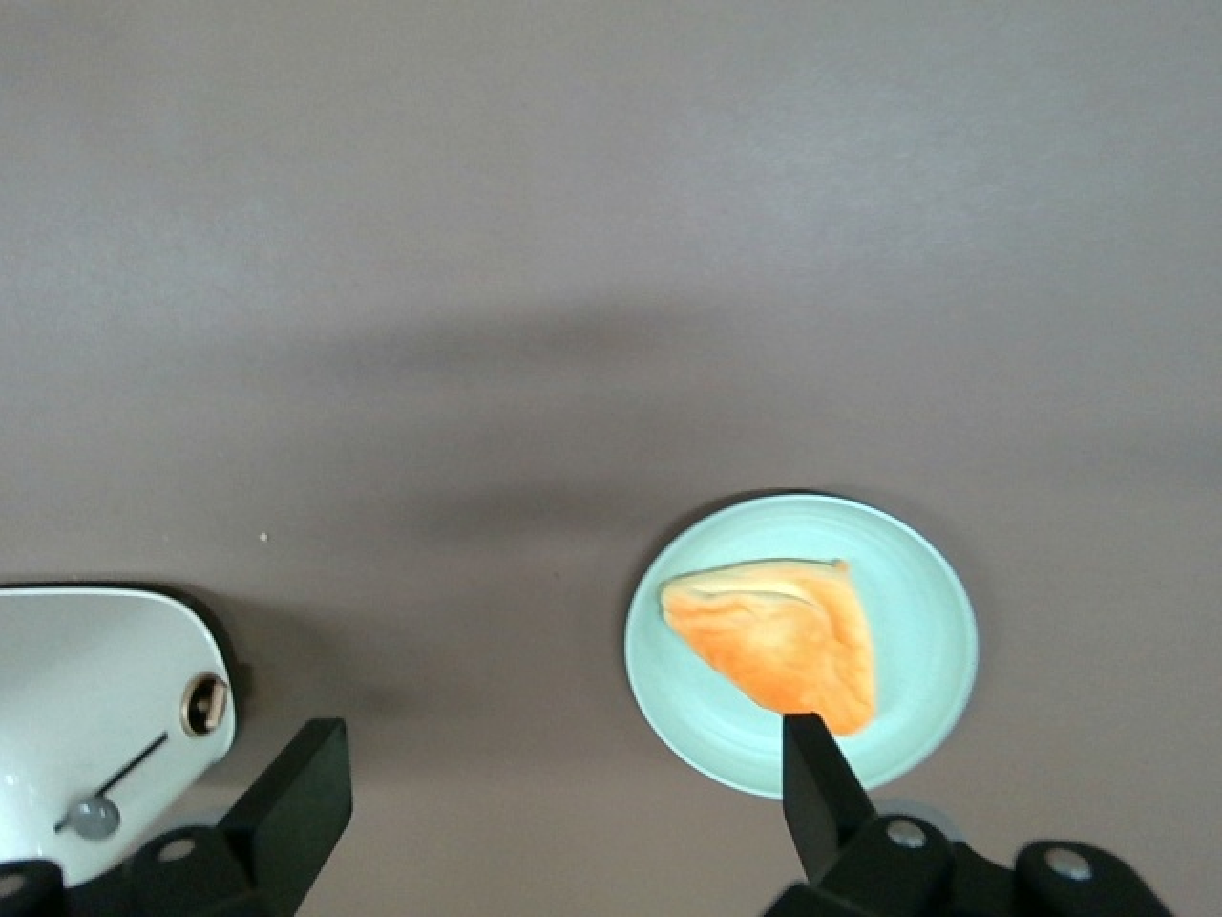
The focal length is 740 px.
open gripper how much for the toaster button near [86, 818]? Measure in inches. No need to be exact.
1 in
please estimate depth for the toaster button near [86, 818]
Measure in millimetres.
367 mm
